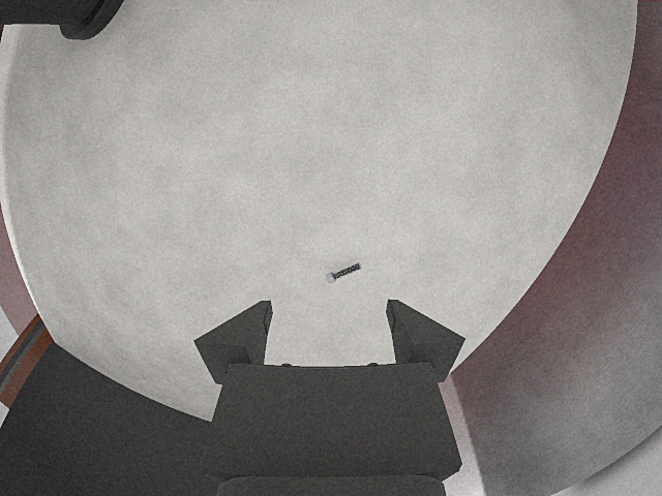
what is distance of the bolt @ (341, 273) to the camera
A) 24.9 inches
B) 14.9 inches
C) 8.8 inches
D) 41.9 inches
=> C)
Depth-wise, which is further back, the spot at (276, 184) or the spot at (387, 103)?
A) the spot at (276, 184)
B) the spot at (387, 103)
=> A)
Determine the distance from the bolt @ (341, 273) to the spot at (211, 250).
A) 2.5 inches
B) 4.8 inches
C) 1.4 inches
D) 8.9 inches
=> B)
